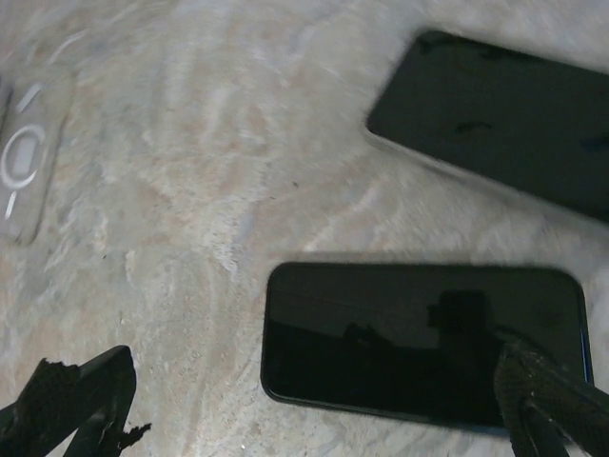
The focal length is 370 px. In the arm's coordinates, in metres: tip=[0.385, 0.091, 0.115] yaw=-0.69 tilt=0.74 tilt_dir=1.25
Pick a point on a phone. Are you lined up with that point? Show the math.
Phone: pixel (398, 342)
Where the gripper would land, going straight down: (376, 340)
Gap right in the image ~ 0.011 m
Gap up in the image ~ -0.001 m
Image right, in the arm's axes = (cos(yaw), sin(yaw)) = (cos(-0.69), sin(-0.69)) = (0.771, -0.637)
Image up, in the arm's axes = (-sin(yaw), cos(yaw)) = (0.637, 0.771)
Move = gap right * image right + gap up * image up = 0.011 * (0.771, -0.637) + (-0.001) * (0.637, 0.771) = (0.008, -0.008) m
Target = tip + move = (0.385, 0.091) + (0.008, -0.008) = (0.393, 0.083) m
Distance to move = sqrt(0.008**2 + (-0.008)**2) = 0.011 m
Lined up (within 0.02 m)? 0.011 < 0.02, so yes
